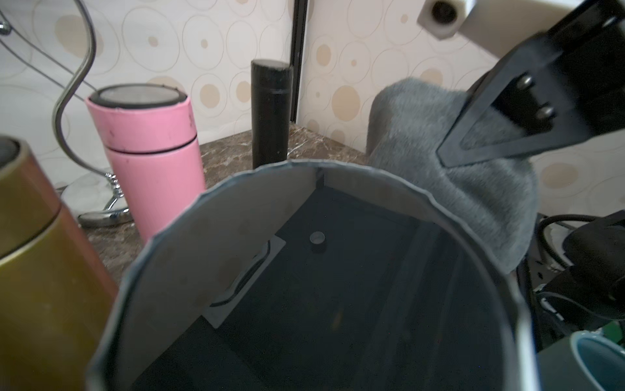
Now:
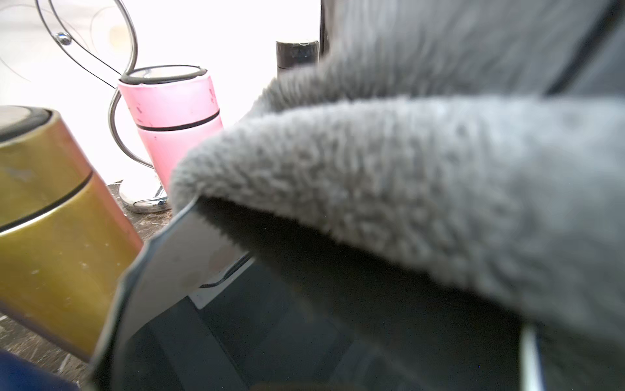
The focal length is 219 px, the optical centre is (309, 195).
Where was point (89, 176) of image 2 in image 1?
[58, 210]
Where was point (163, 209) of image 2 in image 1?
[116, 222]
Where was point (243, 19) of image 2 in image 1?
[214, 27]
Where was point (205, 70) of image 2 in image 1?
[185, 96]
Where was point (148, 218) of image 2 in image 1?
[97, 233]
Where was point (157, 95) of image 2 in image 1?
[134, 121]
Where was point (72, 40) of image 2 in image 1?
[12, 31]
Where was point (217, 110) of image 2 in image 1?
[194, 135]
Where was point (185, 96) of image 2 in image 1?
[164, 122]
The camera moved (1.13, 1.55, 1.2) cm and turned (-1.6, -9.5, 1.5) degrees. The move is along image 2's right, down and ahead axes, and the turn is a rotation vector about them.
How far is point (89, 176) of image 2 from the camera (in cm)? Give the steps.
In image 1: (58, 210)
Lens distortion: small
Without the rotation = (58, 210) rotated by (1.6, 9.5, -1.5) degrees = (130, 207)
Shift in x = 130 - 89 = 41 px
Pixels from centre = 130 - 309 = -179 px
Depth = (focal length · move right - pixels from centre · move ahead) / shift = (219 · 1.13 - (-179) · 1.2) / 41 = (247.47 - (-214.8)) / 41 = 462.27 / 41 = 11.3 cm
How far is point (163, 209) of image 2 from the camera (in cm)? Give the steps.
In image 1: (116, 222)
Lens distortion: small
Without the rotation = (116, 222) rotated by (1.6, 9.5, -1.5) degrees = (174, 217)
Shift in x = 174 - 163 = 11 px
Pixels from centre = 174 - 309 = -135 px
Depth = (focal length · move right - pixels from centre · move ahead) / shift = (219 · 1.13 - (-135) · 1.2) / 11 = (247.47 - (-162)) / 11 = 409.47 / 11 = 37.2 cm
